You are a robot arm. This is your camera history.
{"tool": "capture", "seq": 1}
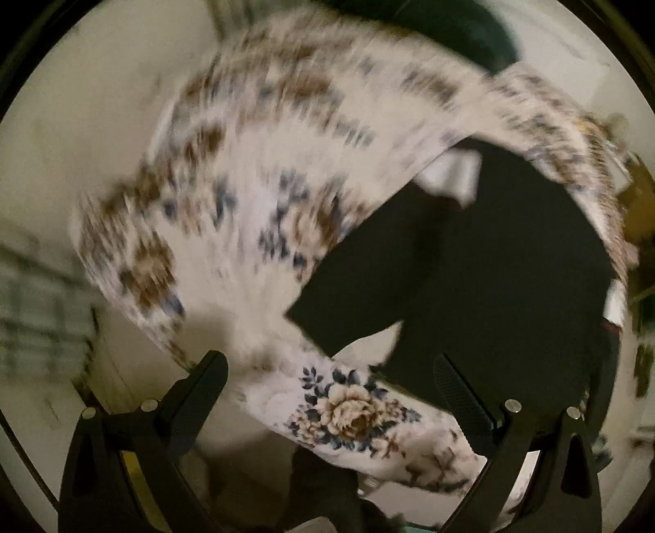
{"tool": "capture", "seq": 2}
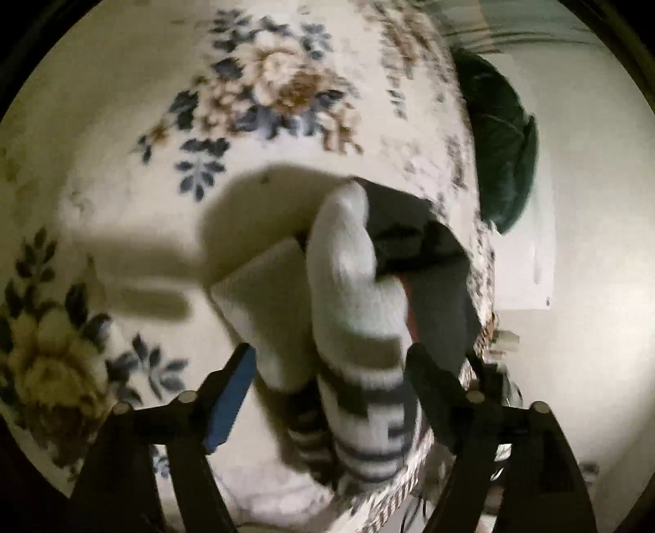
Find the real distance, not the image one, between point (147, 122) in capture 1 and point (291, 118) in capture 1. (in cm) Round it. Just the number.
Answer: 45
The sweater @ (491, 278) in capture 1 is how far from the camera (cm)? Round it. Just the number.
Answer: 39
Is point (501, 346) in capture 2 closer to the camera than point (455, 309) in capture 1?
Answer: no
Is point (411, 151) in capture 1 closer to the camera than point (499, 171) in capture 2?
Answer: yes
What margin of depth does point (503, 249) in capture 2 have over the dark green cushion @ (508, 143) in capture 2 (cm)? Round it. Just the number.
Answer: 67
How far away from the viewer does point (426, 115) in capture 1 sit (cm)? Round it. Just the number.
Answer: 49
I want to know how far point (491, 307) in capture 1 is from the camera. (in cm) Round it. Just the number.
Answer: 38
